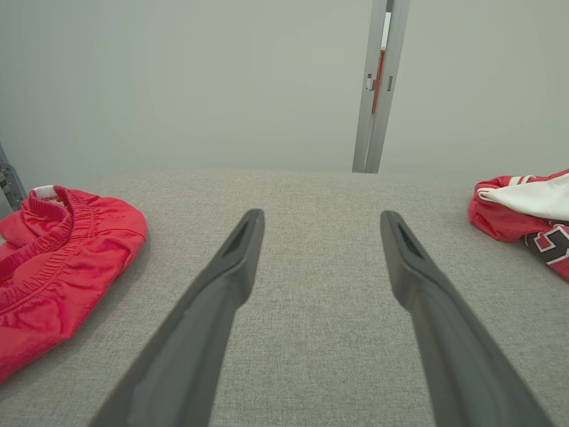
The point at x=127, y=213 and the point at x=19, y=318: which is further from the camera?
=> point at x=127, y=213
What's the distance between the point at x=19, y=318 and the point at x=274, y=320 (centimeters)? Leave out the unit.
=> 18.2
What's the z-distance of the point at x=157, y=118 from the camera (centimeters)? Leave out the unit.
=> 76.3
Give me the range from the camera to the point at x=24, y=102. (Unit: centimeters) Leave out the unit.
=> 76.1
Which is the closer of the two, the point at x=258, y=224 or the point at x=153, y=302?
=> point at x=258, y=224
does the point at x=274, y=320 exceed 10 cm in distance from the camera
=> yes
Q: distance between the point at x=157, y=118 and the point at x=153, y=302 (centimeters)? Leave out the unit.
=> 63.7
